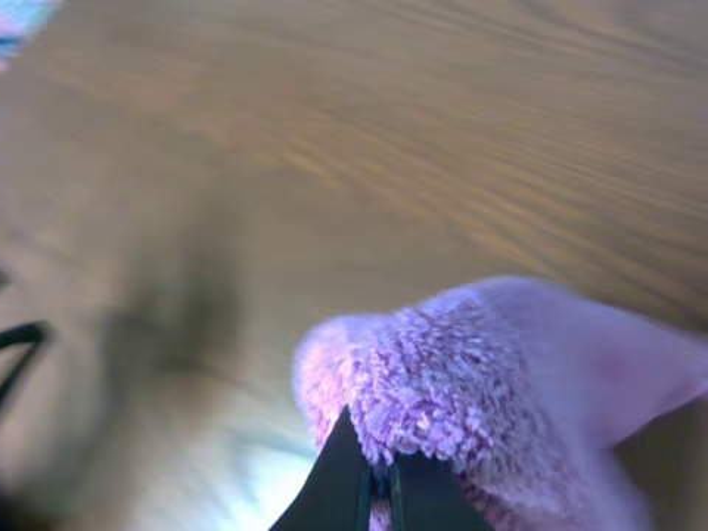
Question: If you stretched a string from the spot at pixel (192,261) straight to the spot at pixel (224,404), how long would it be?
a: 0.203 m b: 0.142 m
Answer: b: 0.142 m

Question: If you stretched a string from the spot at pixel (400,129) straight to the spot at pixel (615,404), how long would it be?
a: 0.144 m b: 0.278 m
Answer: b: 0.278 m

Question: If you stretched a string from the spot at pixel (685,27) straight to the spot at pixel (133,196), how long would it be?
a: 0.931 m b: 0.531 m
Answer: b: 0.531 m

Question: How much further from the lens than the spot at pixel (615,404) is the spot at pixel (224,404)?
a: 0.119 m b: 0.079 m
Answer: a: 0.119 m

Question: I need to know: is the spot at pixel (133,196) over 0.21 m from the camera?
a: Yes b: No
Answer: a: Yes

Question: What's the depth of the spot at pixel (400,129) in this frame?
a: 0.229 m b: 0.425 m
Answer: b: 0.425 m

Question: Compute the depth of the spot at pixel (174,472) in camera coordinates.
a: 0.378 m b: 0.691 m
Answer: a: 0.378 m

